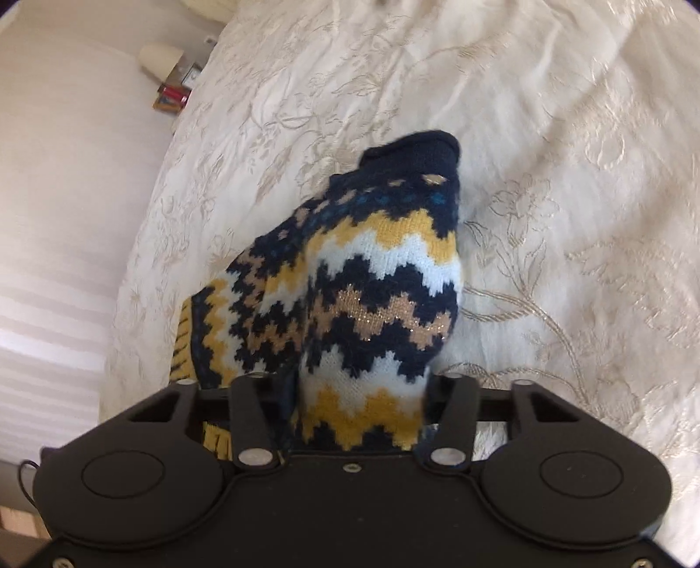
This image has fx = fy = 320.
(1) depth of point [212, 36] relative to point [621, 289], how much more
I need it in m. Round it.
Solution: 1.11 m.
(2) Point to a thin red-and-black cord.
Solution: No thin red-and-black cord in view.
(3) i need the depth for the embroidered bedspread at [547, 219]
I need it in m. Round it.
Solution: 0.12 m.
